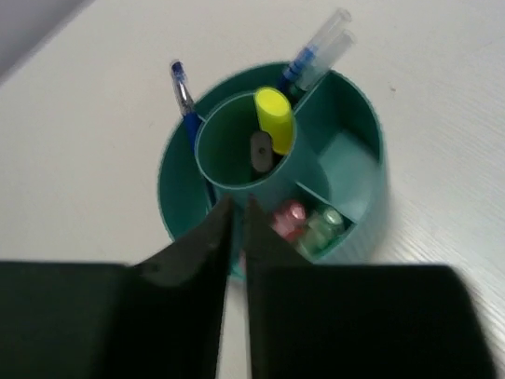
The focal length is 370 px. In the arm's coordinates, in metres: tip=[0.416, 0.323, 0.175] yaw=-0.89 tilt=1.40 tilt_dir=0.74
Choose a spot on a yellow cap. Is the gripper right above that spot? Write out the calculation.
Yellow cap: pixel (273, 106)
Going straight down, the gripper lands at: (317, 274)
Error right in the image ≈ 0.010 m, after correcting for the viewing angle (in raw pixels, the point is left of the landing spot)
Error up in the image ≈ 0.061 m
Image right, in the arm's axes = (cos(yaw), sin(yaw)) = (cos(-0.89), sin(-0.89)) = (0.629, -0.777)
Image up, in the arm's axes = (-sin(yaw), cos(yaw)) = (0.777, 0.629)
Move = error right × image right + error up × image up = 0.010 × (0.629, -0.777) + 0.061 × (0.777, 0.629) = (0.054, 0.031) m
New position = tip + move = (0.416, 0.323) + (0.054, 0.031) = (0.470, 0.354) m
Distance to move = √(0.054² + 0.031²) = 0.062 m
Lined up (within 0.02 m)? 0.062 ≥ 0.02, so no
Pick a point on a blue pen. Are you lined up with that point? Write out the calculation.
Blue pen: pixel (192, 122)
Going straight down, the gripper lands at: (317, 274)
Error right in the image ≈ -0.059 m
Error up in the image ≈ 0.089 m
Image right, in the arm's axes = (cos(yaw), sin(yaw)) = (cos(-0.89), sin(-0.89)) = (0.629, -0.777)
Image up, in the arm's axes = (-sin(yaw), cos(yaw)) = (0.777, 0.629)
Move = error right × image right + error up × image up = -0.059 × (0.629, -0.777) + 0.089 × (0.777, 0.629) = (0.032, 0.102) m
New position = tip + move = (0.416, 0.323) + (0.032, 0.102) = (0.448, 0.425) m
Distance to move = √(0.032² + 0.102²) = 0.107 m
Lined up (within 0.02 m)? 0.107 ≥ 0.02, so no
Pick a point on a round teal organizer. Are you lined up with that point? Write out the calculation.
Round teal organizer: pixel (333, 167)
Going straight down, the gripper lands at: (317, 274)
Error right in the image ≈ 0.024 m
Error up in the image ≈ 0.074 m
Image right, in the arm's axes = (cos(yaw), sin(yaw)) = (cos(-0.89), sin(-0.89)) = (0.629, -0.777)
Image up, in the arm's axes = (-sin(yaw), cos(yaw)) = (0.777, 0.629)
Move = error right × image right + error up × image up = 0.024 × (0.629, -0.777) + 0.074 × (0.777, 0.629) = (0.073, 0.028) m
New position = tip + move = (0.416, 0.323) + (0.073, 0.028) = (0.489, 0.351) m
Distance to move = √(0.073² + 0.028²) = 0.078 m
Lined up (within 0.02 m)? 0.078 ≥ 0.02, so no
